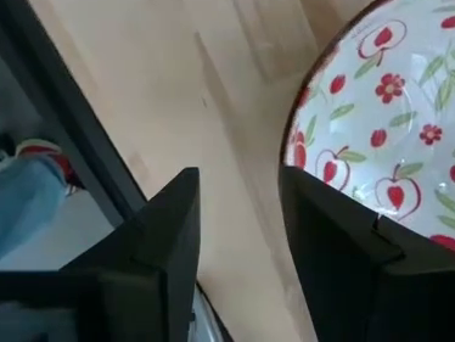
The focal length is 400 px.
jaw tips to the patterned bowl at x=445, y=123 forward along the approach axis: 7.1 cm
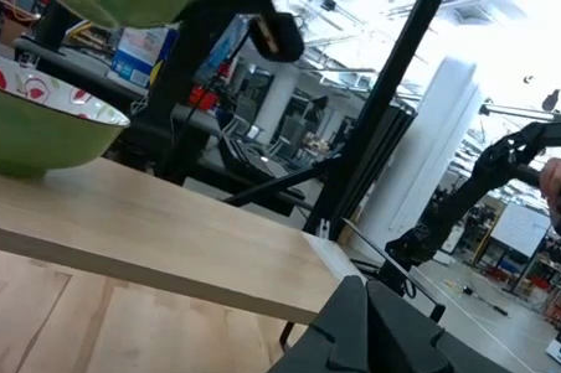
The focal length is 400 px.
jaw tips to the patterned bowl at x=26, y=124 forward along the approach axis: 15.9 cm
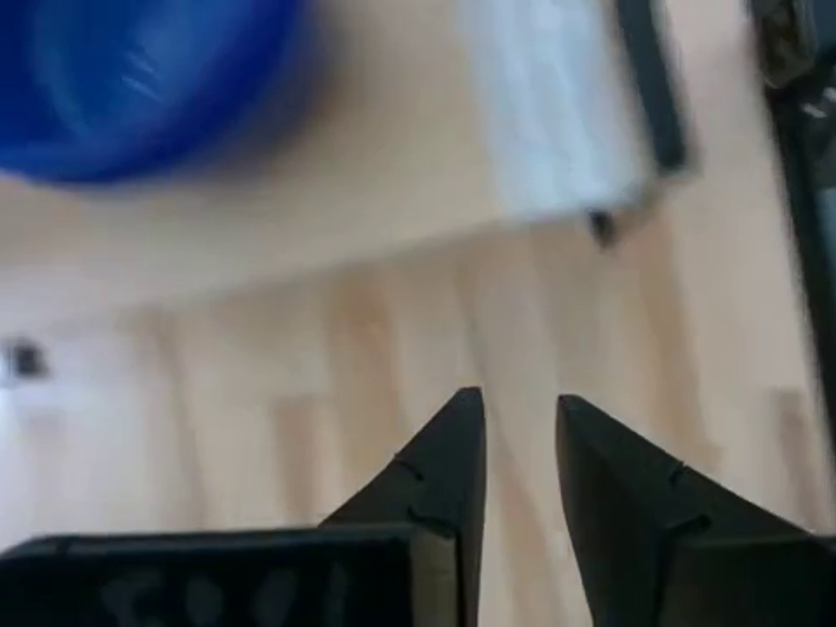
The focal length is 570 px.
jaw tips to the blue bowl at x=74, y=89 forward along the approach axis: 9.4 cm
